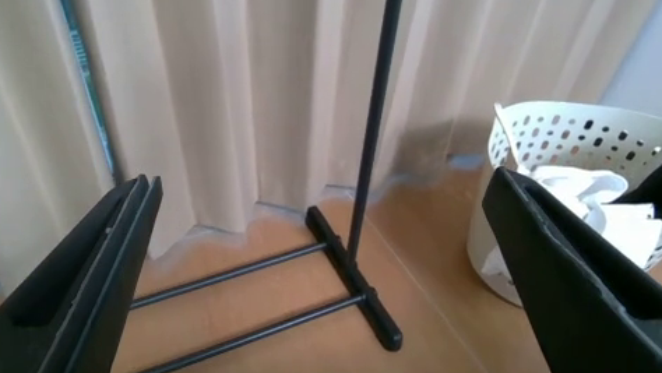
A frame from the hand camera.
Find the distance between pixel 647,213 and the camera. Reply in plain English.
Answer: 0.761 m.
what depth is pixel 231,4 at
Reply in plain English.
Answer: Approximately 0.757 m.
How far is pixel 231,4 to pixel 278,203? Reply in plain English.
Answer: 0.508 m
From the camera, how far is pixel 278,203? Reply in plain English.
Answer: Maybe 1.132 m.
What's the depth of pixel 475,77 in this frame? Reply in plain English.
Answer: That's 1.149 m.
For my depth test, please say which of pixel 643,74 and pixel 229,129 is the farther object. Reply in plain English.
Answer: Pixel 643,74 is farther.
